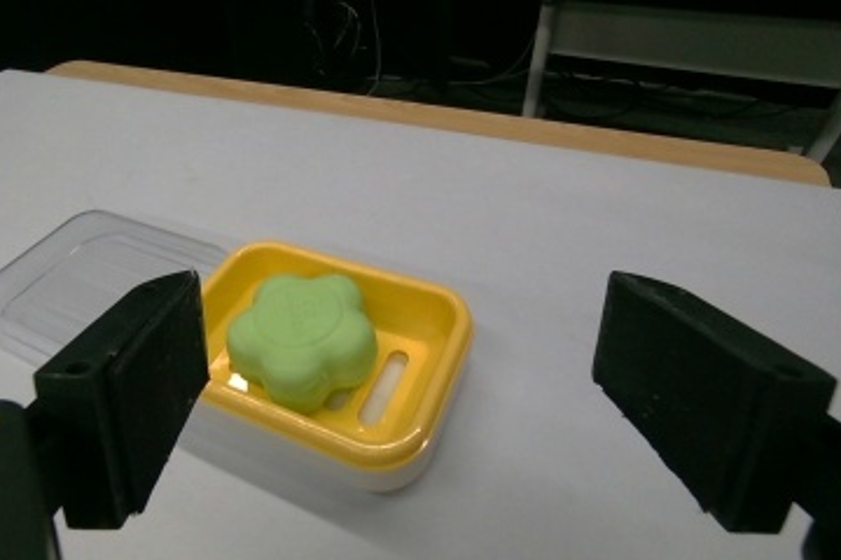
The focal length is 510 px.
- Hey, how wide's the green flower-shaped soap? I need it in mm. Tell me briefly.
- The breadth of the green flower-shaped soap is about 60 millimeters.
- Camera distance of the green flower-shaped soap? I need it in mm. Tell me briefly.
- Measured from the camera, the green flower-shaped soap is 207 millimeters away.
